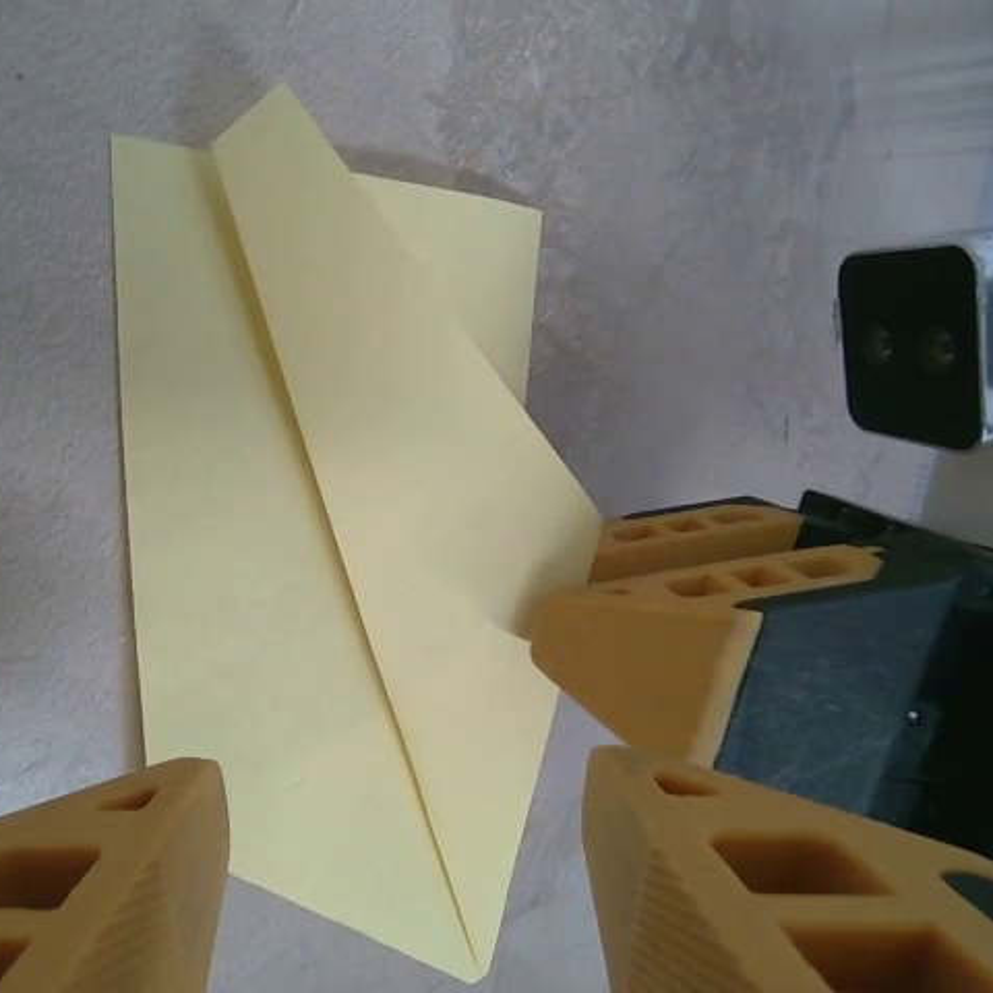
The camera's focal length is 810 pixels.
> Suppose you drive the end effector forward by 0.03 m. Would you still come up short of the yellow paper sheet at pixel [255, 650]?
Yep.
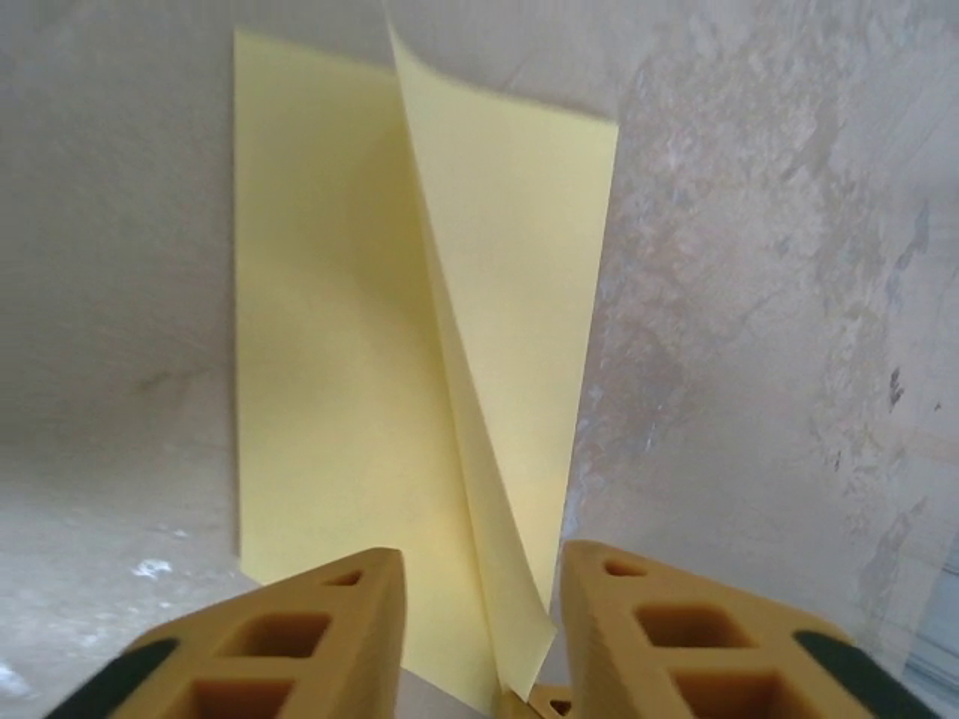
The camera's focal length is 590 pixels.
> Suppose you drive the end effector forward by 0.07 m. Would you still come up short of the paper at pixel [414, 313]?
Nope.
